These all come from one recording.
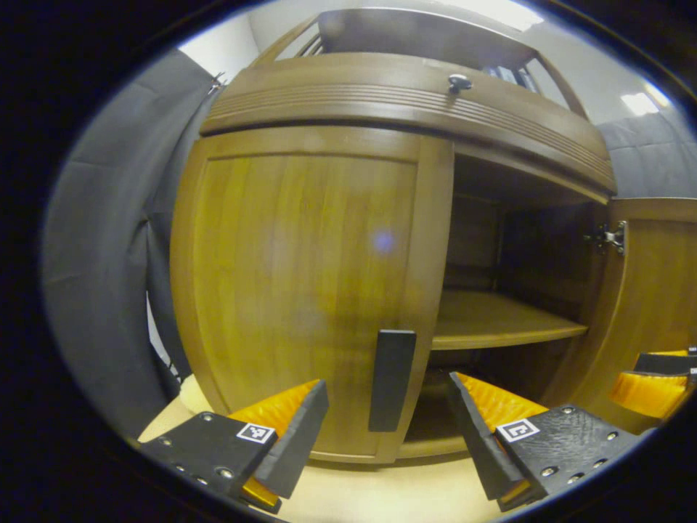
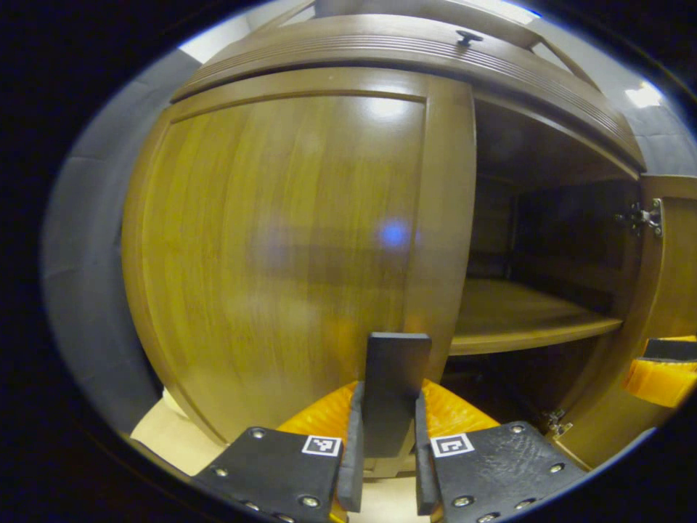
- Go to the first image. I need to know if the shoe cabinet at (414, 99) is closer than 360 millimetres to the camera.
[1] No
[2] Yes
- 2
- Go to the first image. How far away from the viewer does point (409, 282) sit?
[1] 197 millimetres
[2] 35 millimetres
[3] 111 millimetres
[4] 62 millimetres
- 1
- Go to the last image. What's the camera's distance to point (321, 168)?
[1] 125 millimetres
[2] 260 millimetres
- 1
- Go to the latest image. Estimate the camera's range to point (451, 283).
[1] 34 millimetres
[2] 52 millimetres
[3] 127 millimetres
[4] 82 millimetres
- 3
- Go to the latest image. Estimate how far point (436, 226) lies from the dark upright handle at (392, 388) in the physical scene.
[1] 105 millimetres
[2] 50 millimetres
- 1
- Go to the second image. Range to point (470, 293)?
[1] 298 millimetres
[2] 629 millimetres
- 1
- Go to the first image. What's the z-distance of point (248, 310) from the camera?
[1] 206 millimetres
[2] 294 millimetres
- 1
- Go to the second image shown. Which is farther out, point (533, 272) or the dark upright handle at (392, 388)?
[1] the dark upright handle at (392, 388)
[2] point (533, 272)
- 2
